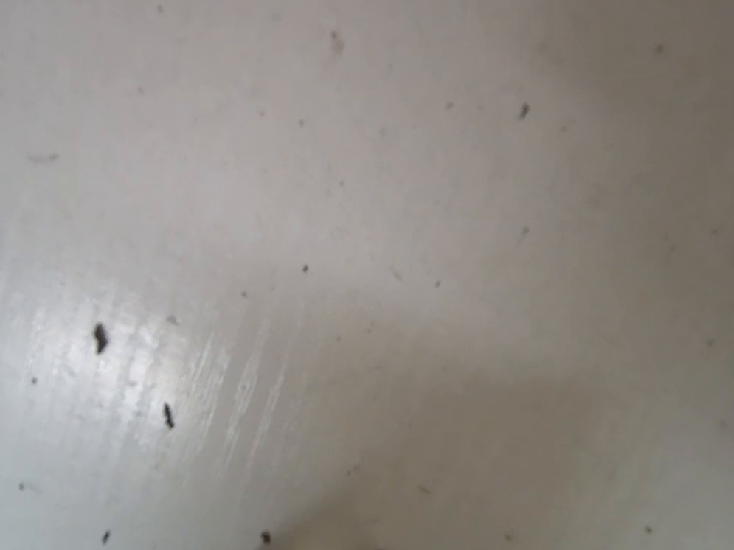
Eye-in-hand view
The distance between the lens and point (258, 45) is 8 cm.
In this image, the depth of point (397, 71) is roughly 8 cm.
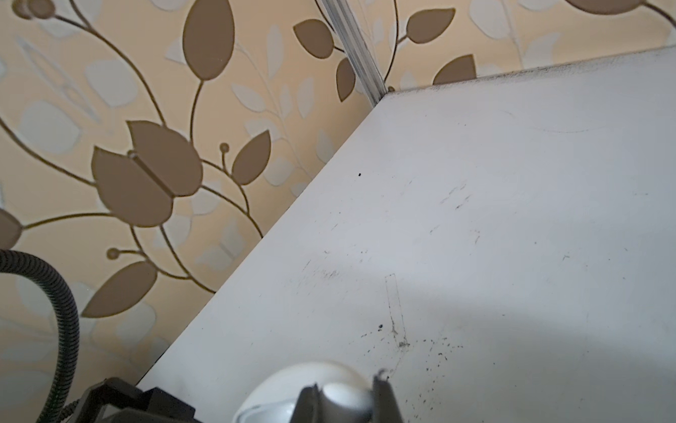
The distance between the lens and point (412, 393) is 28 cm.
In this image, the depth of point (331, 170) is roughly 63 cm.
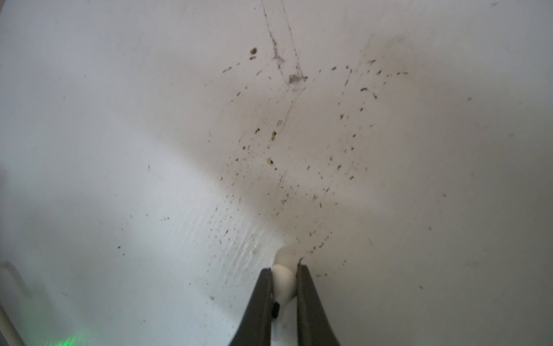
The distance between the lens and point (500, 268) is 8 cm.
In this image, the depth of point (71, 177) is roughly 15 cm.
